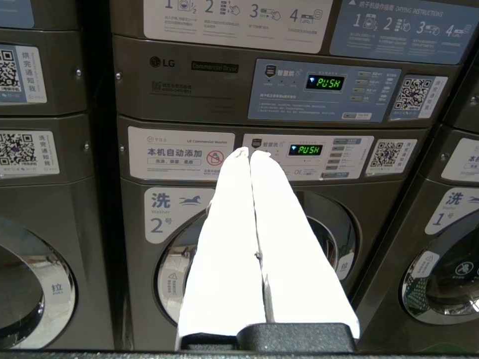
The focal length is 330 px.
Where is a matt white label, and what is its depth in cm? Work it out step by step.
Position in the image: (282, 25)
Opposite edges: (143, 26), (326, 26)
Span in pixels = 326 - 143 = 183 px
True span ≈ 28.5 cm
Depth = focal length × true span / span in pixels = 330 × 28.5 / 183 = 51.4 cm
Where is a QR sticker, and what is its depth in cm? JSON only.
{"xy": [392, 150], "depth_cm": 70.2}
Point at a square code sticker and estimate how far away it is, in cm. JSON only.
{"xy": [25, 153], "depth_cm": 56.7}
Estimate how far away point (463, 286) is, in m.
1.017
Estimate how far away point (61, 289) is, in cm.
77.2
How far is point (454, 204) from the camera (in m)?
0.801
